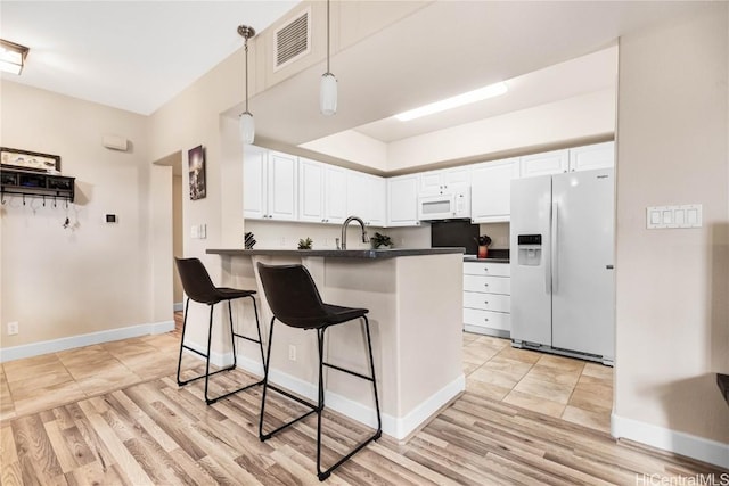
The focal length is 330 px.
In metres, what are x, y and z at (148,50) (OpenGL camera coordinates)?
(-1.73, 1.54, -2.66)

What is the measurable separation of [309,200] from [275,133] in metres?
0.98

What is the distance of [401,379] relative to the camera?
1.87 m

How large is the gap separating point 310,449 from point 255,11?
2.73 metres

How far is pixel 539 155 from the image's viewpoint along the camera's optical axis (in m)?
3.90

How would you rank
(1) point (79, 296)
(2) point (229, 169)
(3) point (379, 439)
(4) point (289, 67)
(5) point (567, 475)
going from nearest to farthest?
1. (5) point (567, 475)
2. (3) point (379, 439)
3. (4) point (289, 67)
4. (2) point (229, 169)
5. (1) point (79, 296)

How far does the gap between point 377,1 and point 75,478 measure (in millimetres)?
2827

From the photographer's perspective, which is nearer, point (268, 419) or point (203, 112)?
point (268, 419)

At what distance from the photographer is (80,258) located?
3543mm

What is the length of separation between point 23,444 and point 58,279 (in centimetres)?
215

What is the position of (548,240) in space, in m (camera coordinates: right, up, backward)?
(1.83, 0.02, -3.31)

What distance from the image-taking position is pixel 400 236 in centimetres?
553

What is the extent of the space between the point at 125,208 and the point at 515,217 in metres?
4.40

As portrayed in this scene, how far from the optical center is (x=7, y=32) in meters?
2.42

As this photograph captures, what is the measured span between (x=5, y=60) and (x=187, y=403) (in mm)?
3046

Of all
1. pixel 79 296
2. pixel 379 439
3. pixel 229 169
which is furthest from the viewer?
pixel 79 296

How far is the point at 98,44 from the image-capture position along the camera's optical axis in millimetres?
2576

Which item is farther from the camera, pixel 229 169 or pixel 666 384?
pixel 229 169

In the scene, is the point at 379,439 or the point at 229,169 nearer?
the point at 379,439

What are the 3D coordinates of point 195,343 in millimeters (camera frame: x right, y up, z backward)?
(-1657, -982, -3254)

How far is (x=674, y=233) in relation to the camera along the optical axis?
5.38 ft

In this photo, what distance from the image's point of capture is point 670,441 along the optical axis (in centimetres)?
167

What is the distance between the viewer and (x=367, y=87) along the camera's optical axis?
2.38 m
